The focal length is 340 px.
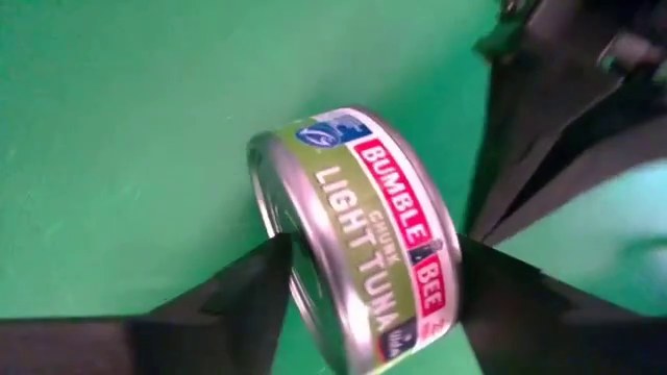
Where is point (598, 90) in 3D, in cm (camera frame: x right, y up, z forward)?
(6.9, 2.6, 8.9)

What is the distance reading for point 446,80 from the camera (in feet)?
0.678

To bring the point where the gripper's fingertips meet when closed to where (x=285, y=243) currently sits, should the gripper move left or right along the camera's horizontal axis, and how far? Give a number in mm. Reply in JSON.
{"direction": "left", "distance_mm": 26}

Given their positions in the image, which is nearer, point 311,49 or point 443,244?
point 443,244

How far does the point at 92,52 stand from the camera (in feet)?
0.481

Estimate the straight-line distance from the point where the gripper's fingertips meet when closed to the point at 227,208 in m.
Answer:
0.073

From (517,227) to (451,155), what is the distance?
8.1cm

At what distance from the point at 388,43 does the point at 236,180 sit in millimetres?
120

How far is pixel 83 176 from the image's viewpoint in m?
0.135

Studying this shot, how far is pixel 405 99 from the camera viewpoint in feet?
0.636

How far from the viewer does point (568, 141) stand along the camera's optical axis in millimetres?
109

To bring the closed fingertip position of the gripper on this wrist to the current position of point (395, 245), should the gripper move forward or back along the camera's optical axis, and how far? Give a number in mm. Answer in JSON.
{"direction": "back", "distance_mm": 32}

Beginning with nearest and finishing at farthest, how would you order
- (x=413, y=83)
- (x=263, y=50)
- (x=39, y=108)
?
(x=39, y=108) < (x=263, y=50) < (x=413, y=83)

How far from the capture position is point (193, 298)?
65 mm

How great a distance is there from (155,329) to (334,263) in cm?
4.0

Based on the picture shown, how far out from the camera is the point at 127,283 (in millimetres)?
132

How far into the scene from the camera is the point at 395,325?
0.080 meters

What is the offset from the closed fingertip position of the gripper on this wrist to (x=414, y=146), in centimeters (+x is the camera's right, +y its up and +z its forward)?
(3.1, 4.2, 7.9)

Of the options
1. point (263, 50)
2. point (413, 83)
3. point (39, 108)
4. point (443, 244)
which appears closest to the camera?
point (443, 244)

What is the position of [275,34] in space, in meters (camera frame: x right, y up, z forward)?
(-0.033, 0.081, 0.177)

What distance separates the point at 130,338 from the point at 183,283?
11.2 cm

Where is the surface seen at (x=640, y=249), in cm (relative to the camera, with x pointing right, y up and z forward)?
(20.3, -4.1, 22.6)

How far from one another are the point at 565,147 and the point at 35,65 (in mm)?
205

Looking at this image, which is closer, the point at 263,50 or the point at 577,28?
the point at 577,28

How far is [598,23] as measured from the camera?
0.086m

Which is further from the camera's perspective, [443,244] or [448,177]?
[448,177]

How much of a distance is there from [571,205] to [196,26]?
24.2 centimetres
